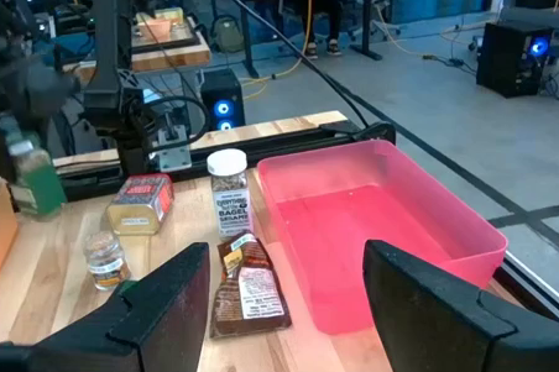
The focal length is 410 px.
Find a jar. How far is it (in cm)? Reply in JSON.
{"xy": [226, 161], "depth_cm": 47.9}
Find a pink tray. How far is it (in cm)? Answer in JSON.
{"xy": [350, 193], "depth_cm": 59.6}
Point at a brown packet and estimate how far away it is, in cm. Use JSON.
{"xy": [249, 309], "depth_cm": 40.9}
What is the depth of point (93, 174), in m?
0.683
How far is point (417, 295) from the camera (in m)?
0.085
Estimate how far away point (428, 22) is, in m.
5.209
